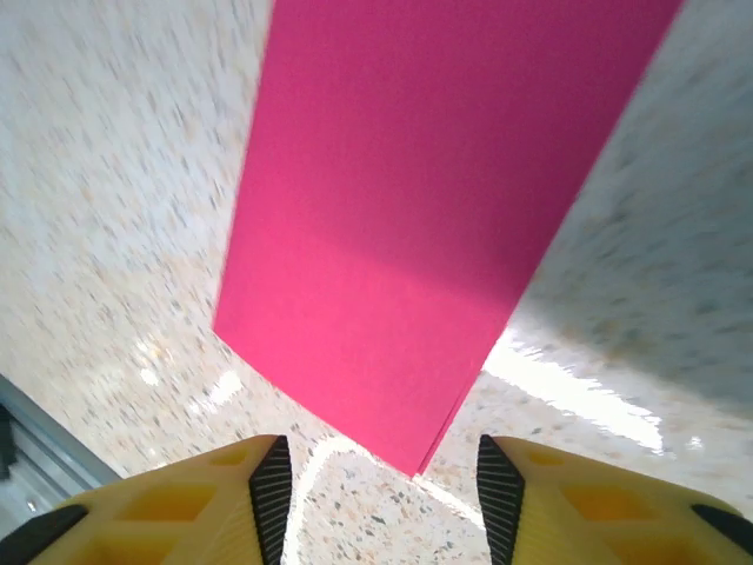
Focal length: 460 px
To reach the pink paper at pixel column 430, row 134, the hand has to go right.
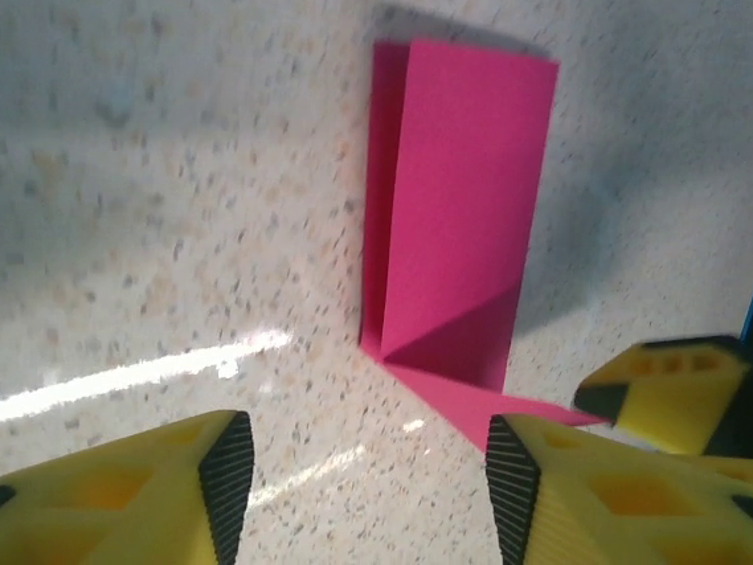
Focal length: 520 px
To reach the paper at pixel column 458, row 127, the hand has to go right.
